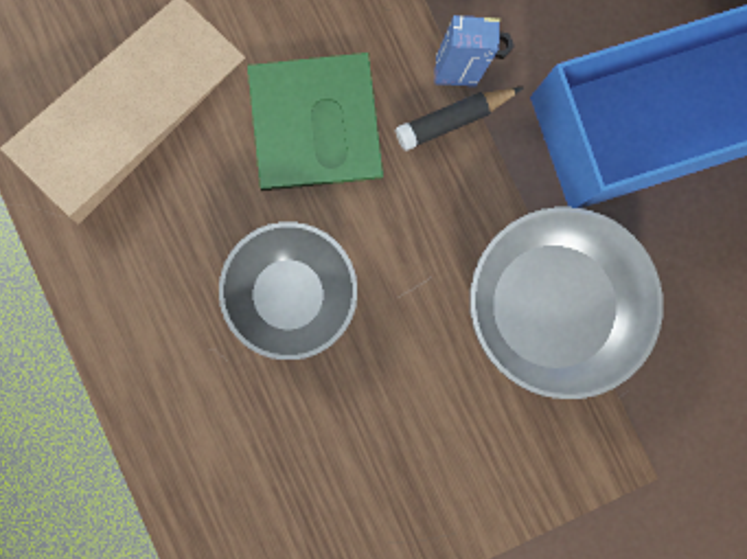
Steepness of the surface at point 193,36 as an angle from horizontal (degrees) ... 12
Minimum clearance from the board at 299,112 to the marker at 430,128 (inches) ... 0.5
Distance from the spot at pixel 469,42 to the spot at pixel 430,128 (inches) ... 3.1
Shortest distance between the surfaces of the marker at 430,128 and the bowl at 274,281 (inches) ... 3.3
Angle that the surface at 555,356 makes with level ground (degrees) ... 2
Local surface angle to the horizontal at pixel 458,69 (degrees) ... 90
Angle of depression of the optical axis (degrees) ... 83
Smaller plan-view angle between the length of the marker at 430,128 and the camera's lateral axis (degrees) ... 24
